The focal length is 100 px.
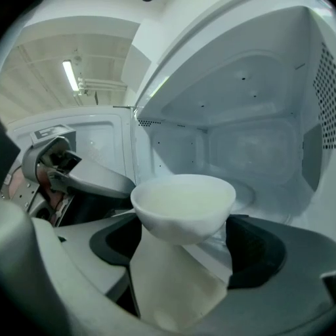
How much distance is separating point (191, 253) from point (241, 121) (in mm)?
315

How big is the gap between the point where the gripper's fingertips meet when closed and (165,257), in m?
0.071

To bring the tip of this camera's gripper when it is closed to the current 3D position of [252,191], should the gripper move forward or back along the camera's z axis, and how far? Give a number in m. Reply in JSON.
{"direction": "forward", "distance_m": 0.054}

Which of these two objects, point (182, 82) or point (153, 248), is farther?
point (153, 248)

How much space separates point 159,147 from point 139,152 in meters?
0.061

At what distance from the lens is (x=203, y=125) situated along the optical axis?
298mm

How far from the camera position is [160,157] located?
271 millimetres

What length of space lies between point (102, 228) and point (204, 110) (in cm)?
26.6

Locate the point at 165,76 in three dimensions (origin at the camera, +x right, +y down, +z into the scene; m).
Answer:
(-0.007, -0.104, 0.089)

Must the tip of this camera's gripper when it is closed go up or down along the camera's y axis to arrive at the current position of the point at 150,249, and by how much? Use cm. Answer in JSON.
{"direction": "down", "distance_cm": 6.9}

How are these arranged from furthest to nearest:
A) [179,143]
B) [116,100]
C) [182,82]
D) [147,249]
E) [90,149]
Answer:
[116,100], [179,143], [90,149], [147,249], [182,82]

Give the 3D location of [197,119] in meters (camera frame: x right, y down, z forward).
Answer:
(0.082, -0.140, 0.255)

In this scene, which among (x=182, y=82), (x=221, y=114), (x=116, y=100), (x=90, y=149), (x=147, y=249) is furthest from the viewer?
(x=116, y=100)

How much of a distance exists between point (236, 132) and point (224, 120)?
50mm

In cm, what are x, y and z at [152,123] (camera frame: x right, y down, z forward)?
(-4.1, -10.7, 22.9)

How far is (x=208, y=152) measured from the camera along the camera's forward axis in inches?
13.34

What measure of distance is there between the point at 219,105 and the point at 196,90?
8.5 cm

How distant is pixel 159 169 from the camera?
27.0 centimetres

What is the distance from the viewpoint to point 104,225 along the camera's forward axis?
0.181 feet

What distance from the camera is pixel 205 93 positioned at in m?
0.138

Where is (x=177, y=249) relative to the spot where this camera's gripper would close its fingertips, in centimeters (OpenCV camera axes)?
(0.2, 6.7, 1.4)

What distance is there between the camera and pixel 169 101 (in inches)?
5.72

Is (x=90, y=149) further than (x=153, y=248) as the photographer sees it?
Yes

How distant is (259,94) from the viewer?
0.104 meters

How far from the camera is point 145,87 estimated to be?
0.140 meters

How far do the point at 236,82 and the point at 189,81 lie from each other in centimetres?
7.7

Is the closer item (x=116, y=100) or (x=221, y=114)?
(x=221, y=114)
